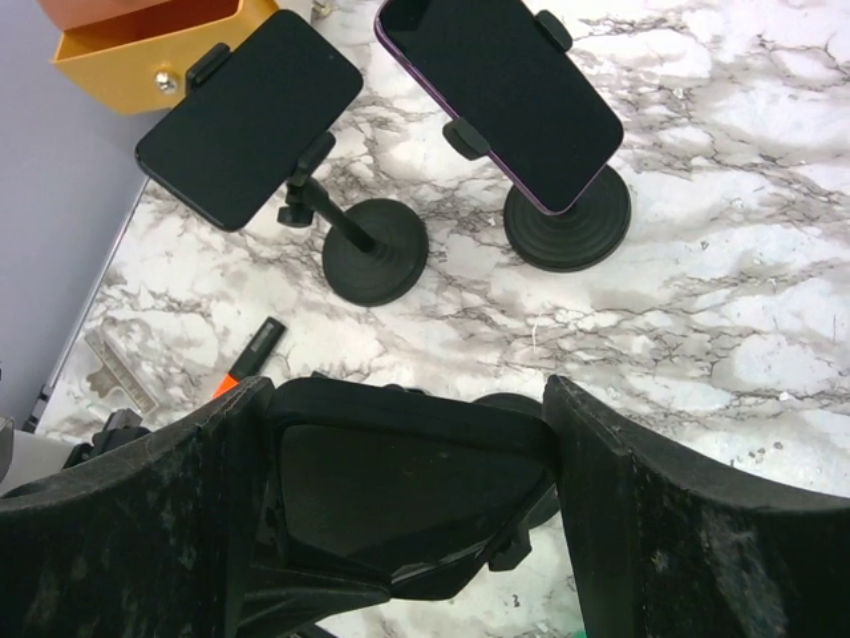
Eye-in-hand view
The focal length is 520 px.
[request] Side offset from my fingertips to the black phone at (231, 142)?
[reply] 11.0 centimeters left
[request] Tell me the sideways offset of the black metal stand at (376, 245) relative to the end effector.
[reply] 4.4 centimeters left
[request] Along the viewing direction, how far away is the black metal stand at (376, 245)?
[reply] 51.0 centimeters
[request] How far forward, along the gripper's axis, is the black phone at (231, 142) from the tips of the jaws?
[reply] 19.8 centimeters
